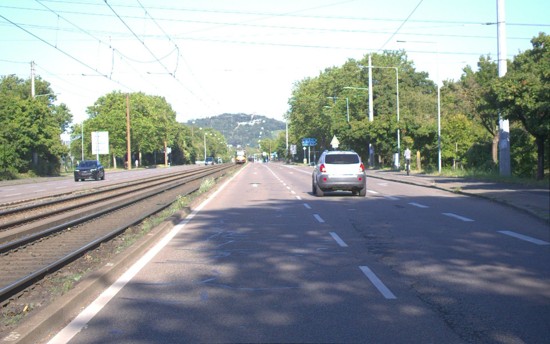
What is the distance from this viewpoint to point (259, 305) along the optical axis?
10.3 m

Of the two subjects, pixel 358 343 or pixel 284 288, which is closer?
pixel 358 343

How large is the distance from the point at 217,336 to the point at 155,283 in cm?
375

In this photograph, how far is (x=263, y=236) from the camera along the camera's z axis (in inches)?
749

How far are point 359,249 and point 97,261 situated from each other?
4276 mm

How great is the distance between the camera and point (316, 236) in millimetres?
18997

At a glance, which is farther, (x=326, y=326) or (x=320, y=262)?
(x=320, y=262)

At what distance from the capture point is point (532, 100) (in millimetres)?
39255

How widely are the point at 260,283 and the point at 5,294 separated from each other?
125 inches

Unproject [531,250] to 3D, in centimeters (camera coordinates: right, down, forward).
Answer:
(411, 130, 1562)

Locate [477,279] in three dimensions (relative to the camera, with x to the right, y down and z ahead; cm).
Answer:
(258, 139, 1239)

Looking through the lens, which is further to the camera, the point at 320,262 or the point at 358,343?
the point at 320,262

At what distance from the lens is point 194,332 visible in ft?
28.8

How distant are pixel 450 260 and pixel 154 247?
482cm

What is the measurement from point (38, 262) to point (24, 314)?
5.91 m

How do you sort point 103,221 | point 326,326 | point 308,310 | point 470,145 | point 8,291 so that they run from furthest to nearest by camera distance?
point 470,145, point 103,221, point 8,291, point 308,310, point 326,326

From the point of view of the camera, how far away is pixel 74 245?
748 inches

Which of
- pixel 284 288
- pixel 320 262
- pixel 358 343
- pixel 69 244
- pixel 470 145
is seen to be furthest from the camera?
pixel 470 145

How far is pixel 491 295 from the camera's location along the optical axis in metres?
11.0

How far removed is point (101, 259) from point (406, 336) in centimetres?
800

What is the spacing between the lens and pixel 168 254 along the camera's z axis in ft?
51.0

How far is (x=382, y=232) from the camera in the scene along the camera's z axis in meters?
19.9

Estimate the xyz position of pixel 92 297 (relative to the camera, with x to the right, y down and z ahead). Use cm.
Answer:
(-186, 131, 1009)
